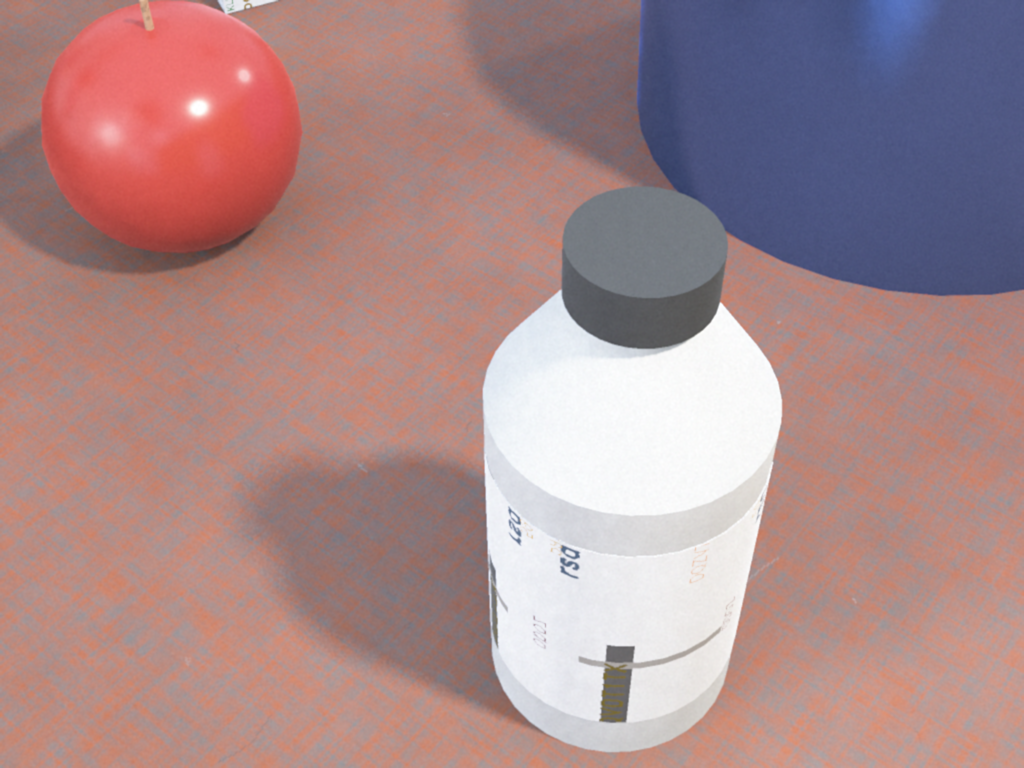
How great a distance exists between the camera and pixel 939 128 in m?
0.39

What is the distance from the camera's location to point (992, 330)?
424 millimetres

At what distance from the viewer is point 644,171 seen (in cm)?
47.7

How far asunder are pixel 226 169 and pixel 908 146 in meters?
0.20

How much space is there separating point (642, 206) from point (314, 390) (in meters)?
0.18

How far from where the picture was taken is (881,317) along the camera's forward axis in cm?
42.8

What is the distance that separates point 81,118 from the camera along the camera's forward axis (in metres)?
0.40

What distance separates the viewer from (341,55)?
0.53 meters

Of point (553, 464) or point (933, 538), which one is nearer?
point (553, 464)

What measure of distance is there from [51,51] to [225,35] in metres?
0.15

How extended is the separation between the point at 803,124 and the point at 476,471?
0.14 m

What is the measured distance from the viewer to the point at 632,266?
242 mm

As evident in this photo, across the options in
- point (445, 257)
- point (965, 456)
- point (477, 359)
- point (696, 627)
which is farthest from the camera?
point (445, 257)

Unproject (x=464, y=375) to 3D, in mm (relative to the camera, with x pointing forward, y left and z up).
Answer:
(413, 14, 3)

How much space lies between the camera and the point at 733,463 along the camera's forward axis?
10.29 inches

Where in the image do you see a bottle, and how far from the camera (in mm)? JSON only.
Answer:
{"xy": [625, 477], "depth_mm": 256}

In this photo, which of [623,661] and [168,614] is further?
[168,614]

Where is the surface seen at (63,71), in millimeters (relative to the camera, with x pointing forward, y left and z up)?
(408, 135, 94)
